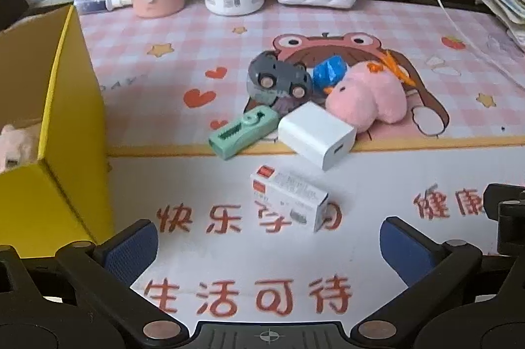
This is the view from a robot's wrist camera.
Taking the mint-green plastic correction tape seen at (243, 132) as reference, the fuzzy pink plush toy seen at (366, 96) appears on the right side in the photo.
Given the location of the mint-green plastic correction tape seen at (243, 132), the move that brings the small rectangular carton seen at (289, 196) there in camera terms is 4 centimetres left, 4 centimetres up and 7 centimetres forward.
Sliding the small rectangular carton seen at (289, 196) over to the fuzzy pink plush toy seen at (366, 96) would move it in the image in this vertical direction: up.
